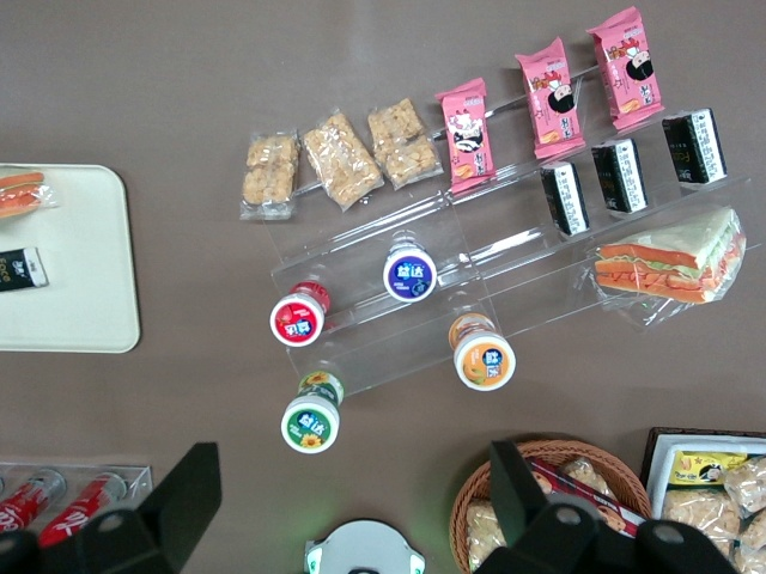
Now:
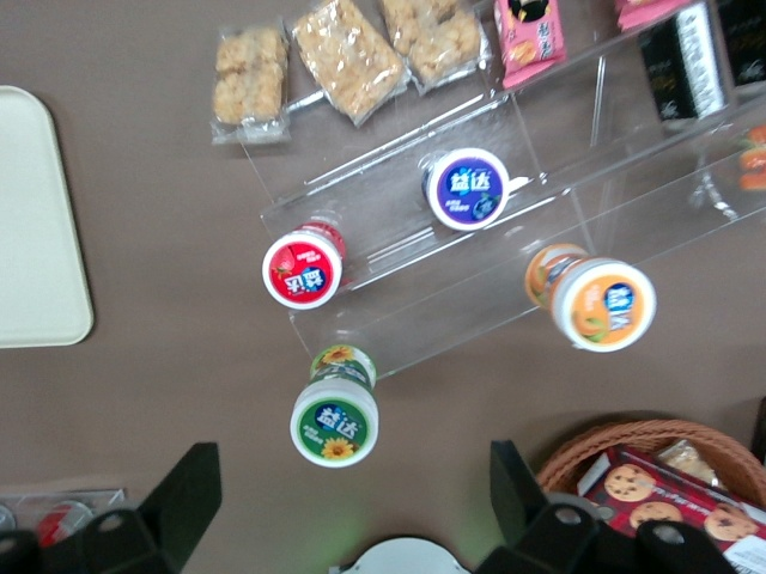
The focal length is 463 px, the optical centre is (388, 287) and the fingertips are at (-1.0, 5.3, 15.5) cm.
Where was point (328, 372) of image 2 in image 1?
[309, 390]
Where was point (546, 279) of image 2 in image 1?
[456, 338]
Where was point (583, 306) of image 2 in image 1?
[469, 361]
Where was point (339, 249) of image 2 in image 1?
[323, 306]
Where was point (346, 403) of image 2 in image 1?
[318, 412]
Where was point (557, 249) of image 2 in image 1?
[469, 317]
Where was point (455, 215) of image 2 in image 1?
[399, 292]
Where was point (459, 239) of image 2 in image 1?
[403, 306]
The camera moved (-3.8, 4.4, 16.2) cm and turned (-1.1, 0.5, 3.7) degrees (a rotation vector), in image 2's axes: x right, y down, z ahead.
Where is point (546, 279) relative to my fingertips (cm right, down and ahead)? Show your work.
Same point in image 1: (456, 338)
Lens distortion: small
Without the rotation = (456, 338) rotated by (1.1, -0.5, -3.7) degrees = (455, 325)
Disparity in x = 455 - 546 = -91 px
Pixels from centre = 455 - 388 = 67 px
Depth = (focal length * move right - pixels from centre * move ahead) / disparity = (463 * (-3.8) - 67 * 16.2) / (-91) = (-1759.4 - 1085.4) / (-91) = -2844.8 / (-91) = 31.3 cm
Right of the camera = (x - centre x) * depth / focal length = (546 - 388) * 31.3 / 463 = 10.7 cm
Down from the camera = (y - centre y) * depth / focal length = (279 - 287) * 31.3 / 463 = -0.5 cm
From the fingertips = (right, down, depth) - fingertips = (10.7, -0.5, 31.3) - (-1.0, 5.3, 15.5) = (11.7, -5.8, 15.8) cm
Is that point where the fingertips would close? no
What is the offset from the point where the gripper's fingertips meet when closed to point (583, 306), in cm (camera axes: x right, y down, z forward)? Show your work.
Same point in image 1: (469, 361)
Lens distortion: small
Without the rotation = (469, 361) rotated by (1.1, -0.5, -3.7) degrees = (469, 347)
Disparity in x = 469 - 583 = -114 px
Pixels from centre = 469 - 388 = 81 px
Depth = (focal length * move right - pixels from centre * move ahead) / disparity = (463 * (-3.8) - 81 * 16.2) / (-114) = (-1759.4 - 1312.2) / (-114) = -3071.6 / (-114) = 26.9 cm
Right of the camera = (x - centre x) * depth / focal length = (583 - 388) * 26.9 / 463 = 11.3 cm
Down from the camera = (y - centre y) * depth / focal length = (306 - 287) * 26.9 / 463 = 1.1 cm
From the fingertips = (right, down, depth) - fingertips = (11.3, 1.1, 26.9) - (-1.0, 5.3, 15.5) = (12.3, -4.2, 11.4) cm
Is that point where the fingertips would close? no
